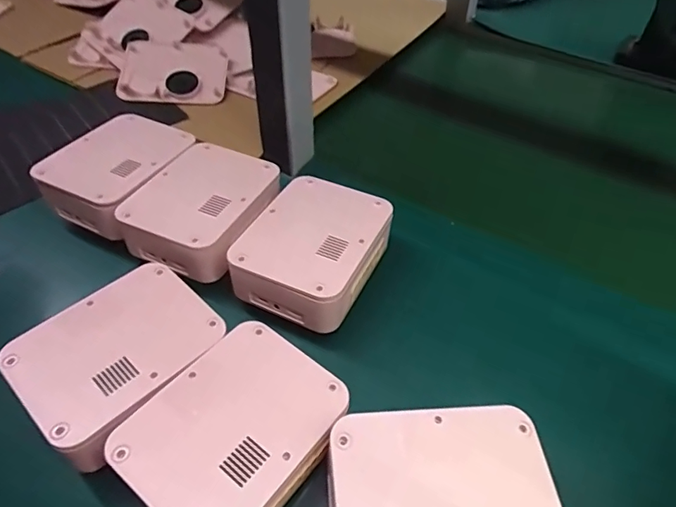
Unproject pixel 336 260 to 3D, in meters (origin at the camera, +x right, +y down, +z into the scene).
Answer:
(-0.001, 0.006, 0.369)

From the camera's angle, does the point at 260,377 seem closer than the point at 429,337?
Yes

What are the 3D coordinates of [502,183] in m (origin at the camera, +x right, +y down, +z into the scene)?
(0.171, -0.073, 0.501)

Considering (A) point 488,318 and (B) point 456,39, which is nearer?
(A) point 488,318

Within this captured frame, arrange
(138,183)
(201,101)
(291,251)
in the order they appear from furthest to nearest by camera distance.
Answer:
(201,101)
(138,183)
(291,251)

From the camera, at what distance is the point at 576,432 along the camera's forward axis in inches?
17.32

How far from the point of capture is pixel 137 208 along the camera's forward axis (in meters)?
0.407

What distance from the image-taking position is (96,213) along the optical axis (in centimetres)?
41.4

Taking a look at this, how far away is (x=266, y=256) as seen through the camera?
0.372m

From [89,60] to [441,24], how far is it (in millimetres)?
512

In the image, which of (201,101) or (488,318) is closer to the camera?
(488,318)

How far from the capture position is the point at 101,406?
0.997ft

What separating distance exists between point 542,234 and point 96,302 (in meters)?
0.401

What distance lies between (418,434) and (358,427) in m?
0.037

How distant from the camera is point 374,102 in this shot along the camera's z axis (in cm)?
58.3

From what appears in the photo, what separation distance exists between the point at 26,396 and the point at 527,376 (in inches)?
16.03

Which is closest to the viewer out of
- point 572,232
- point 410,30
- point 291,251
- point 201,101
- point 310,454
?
point 310,454

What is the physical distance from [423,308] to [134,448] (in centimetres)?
26.9

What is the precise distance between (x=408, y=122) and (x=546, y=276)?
23.6cm

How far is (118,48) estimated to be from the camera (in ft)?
2.003

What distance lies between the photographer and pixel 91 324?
34.2 centimetres

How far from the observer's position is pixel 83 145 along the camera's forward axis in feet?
1.525

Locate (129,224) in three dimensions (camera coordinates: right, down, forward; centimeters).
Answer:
(-17.3, -2.4, 40.2)
